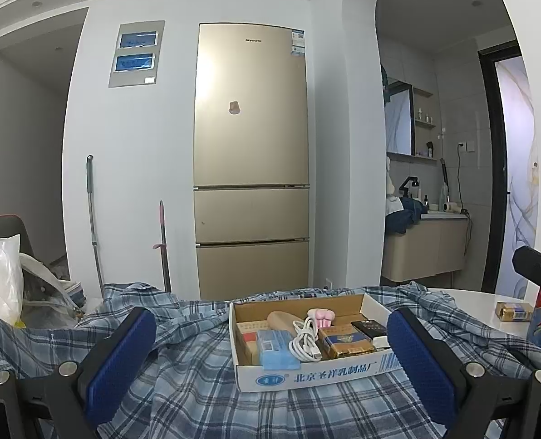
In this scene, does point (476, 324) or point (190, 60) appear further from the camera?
point (190, 60)

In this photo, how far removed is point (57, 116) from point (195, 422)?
4.16 metres

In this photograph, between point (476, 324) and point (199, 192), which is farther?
point (199, 192)

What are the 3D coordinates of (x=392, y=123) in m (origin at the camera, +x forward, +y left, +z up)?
(2.050, -1.005, 0.802)

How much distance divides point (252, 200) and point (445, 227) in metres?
1.28

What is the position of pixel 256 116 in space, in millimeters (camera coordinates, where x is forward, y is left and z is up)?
(1199, 65, 466)

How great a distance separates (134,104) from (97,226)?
80.4cm

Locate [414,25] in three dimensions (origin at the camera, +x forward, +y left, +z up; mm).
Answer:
(1605, -1143, 1569)

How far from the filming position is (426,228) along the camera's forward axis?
153.1 centimetres

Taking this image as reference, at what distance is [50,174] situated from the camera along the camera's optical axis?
9.051 ft

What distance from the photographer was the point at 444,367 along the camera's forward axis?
0.213 ft

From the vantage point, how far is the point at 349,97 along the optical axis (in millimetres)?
1377

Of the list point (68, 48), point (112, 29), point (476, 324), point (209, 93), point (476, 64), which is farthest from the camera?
point (68, 48)

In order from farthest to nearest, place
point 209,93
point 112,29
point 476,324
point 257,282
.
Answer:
point 112,29 → point 257,282 → point 209,93 → point 476,324

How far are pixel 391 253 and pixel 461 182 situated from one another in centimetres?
103.6

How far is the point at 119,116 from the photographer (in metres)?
1.50

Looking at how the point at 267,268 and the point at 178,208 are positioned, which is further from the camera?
the point at 178,208

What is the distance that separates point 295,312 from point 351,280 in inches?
44.83

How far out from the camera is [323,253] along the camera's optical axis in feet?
5.82

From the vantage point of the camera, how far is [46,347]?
0.723ft

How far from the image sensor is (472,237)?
70.91 inches

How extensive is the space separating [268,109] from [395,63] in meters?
1.48

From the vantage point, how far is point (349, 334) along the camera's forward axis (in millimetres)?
359
